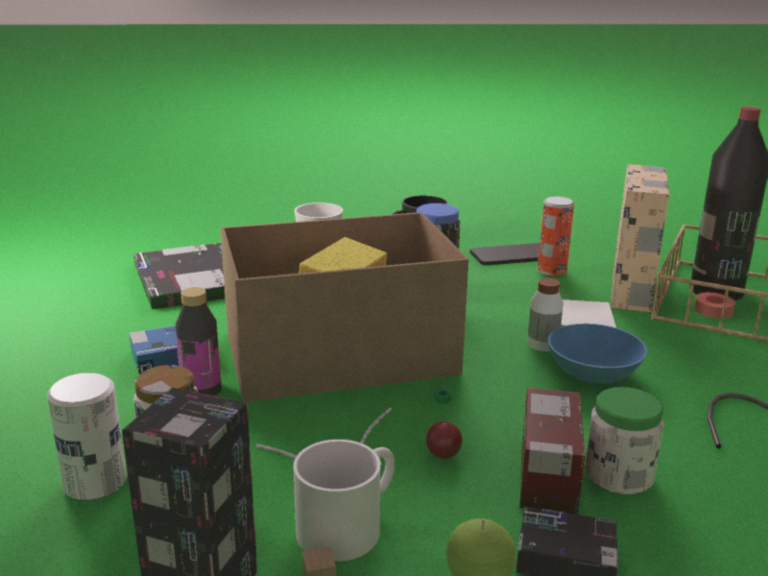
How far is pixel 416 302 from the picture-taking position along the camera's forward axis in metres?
1.075

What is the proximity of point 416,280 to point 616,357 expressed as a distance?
32.2 cm

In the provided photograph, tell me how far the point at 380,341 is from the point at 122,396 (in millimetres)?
343

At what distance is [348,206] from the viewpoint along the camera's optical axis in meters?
1.818

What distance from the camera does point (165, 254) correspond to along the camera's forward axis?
4.837 feet

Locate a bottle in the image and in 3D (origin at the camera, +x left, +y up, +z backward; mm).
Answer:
[732,207], at (-554, 128, -1316)

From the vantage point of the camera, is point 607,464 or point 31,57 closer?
point 607,464

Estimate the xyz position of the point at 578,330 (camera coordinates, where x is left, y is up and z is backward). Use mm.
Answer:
(-279, -61, -1186)

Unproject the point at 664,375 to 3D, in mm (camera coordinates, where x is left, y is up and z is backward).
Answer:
(-388, -121, -1142)

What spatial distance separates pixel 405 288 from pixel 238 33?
4093mm

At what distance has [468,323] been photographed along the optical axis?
1.288 metres

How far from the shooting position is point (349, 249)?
114.5 cm

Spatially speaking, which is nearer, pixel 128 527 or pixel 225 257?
pixel 128 527

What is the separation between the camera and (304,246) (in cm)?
121.3

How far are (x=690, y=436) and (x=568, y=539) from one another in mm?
297

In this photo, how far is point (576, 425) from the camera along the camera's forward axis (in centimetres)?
88.8

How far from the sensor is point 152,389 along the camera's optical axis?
0.828m

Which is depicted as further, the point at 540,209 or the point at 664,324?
the point at 540,209
